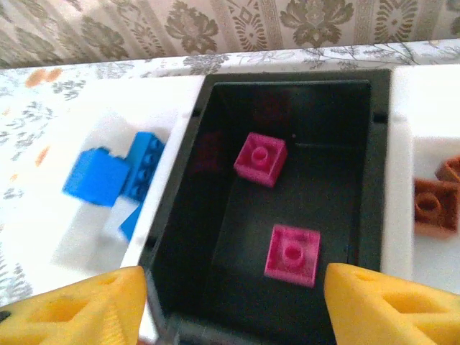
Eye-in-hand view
**I'm aiming for the black tray at pixel <180, 215>: left or right from here?**
From what I can see, left.

